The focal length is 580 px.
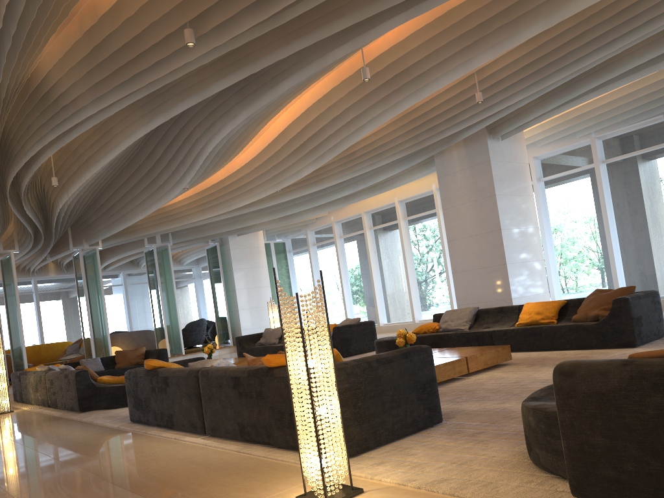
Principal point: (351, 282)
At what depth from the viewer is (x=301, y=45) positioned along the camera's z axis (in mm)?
5644

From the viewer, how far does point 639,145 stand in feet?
35.7

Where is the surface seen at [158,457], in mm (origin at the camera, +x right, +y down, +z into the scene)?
(-1487, 1348, 4421)

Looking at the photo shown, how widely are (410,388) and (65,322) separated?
20.7 meters

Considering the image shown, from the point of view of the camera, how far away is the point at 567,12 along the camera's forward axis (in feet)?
19.1

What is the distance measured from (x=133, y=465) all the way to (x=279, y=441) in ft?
3.87

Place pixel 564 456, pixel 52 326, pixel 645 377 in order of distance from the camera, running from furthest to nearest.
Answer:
1. pixel 52 326
2. pixel 564 456
3. pixel 645 377

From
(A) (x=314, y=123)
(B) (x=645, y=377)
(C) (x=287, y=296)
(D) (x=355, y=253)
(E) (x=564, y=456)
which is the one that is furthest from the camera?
(D) (x=355, y=253)

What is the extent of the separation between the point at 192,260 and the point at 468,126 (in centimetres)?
1713

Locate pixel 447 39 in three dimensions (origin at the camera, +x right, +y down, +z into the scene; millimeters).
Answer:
(1093, -2765, 6561)

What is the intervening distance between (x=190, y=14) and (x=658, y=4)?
194 inches

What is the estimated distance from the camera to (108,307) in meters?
22.4

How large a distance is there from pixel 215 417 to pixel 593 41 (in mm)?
6157

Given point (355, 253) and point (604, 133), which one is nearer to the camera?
point (604, 133)

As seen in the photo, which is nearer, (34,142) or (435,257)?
(34,142)

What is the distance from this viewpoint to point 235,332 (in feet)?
58.1

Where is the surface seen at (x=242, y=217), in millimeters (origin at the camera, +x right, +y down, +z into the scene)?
(-2995, -1765, 15698)

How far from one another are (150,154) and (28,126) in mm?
2743

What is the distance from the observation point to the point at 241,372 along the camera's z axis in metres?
4.35

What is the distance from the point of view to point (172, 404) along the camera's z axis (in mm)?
5339

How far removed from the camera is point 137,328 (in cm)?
2306

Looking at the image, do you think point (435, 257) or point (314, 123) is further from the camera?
point (435, 257)

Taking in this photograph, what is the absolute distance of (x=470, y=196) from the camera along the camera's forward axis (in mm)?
10660
